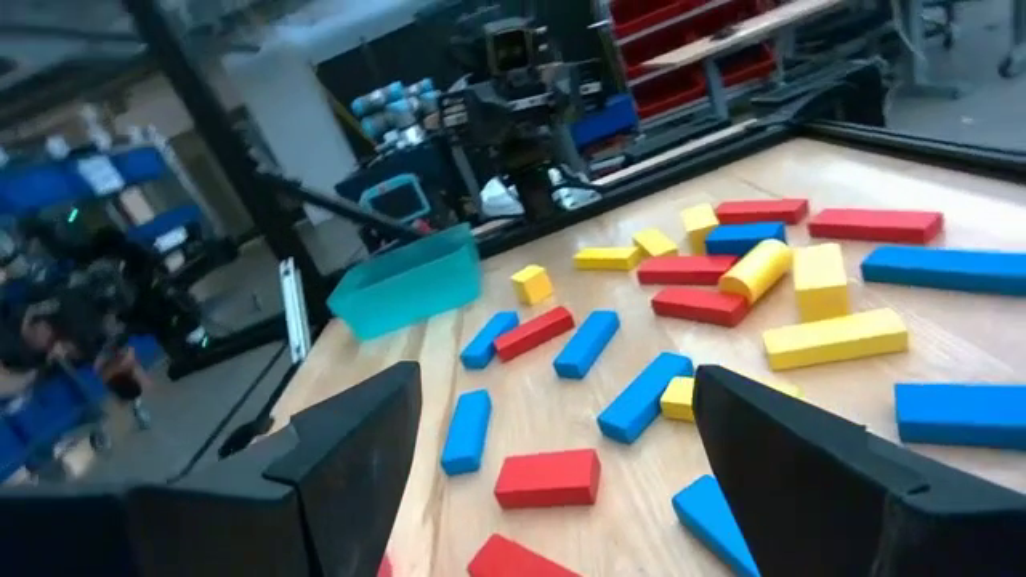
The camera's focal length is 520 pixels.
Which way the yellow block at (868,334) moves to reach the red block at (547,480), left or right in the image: left.
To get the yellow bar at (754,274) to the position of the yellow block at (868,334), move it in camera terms 2.9 cm right, 3.9 cm down and 8.8 cm back.
